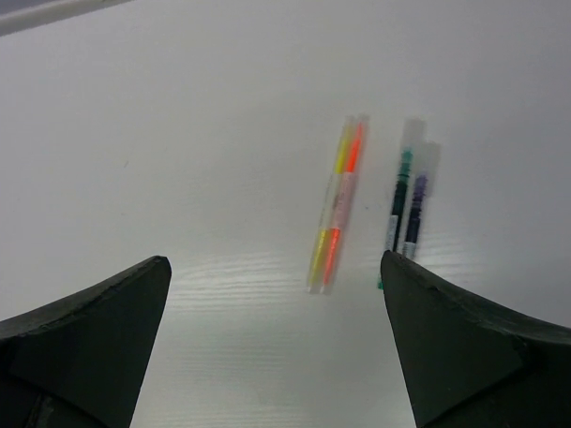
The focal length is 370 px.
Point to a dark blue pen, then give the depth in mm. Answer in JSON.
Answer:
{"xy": [416, 205], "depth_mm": 288}

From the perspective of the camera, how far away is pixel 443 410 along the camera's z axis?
9.4 centimetres

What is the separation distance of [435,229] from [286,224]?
119mm

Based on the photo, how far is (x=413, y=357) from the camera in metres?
0.114

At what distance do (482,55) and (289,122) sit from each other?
0.168 m

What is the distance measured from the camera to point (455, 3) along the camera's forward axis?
31.5 centimetres

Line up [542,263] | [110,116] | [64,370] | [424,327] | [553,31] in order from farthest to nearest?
[110,116], [553,31], [542,263], [424,327], [64,370]

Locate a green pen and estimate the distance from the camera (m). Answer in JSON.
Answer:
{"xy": [398, 187], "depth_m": 0.295}

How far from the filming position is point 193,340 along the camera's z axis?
31.7 cm

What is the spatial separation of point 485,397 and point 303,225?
0.241 meters

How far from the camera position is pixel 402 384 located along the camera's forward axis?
26.9 centimetres

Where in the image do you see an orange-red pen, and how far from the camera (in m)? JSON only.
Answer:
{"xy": [353, 149], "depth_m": 0.313}

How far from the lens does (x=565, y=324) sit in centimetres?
25.0

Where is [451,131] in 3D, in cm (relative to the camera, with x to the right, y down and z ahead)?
(13.3, -6.6, 29.5)

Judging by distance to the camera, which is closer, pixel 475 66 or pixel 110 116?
pixel 475 66

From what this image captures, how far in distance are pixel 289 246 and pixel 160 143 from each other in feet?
0.550

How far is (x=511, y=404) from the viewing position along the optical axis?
2.61 inches

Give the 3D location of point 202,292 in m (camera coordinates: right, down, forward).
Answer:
(-0.073, 0.069, 0.323)

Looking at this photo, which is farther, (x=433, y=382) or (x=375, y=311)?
(x=375, y=311)

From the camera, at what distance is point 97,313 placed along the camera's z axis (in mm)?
93
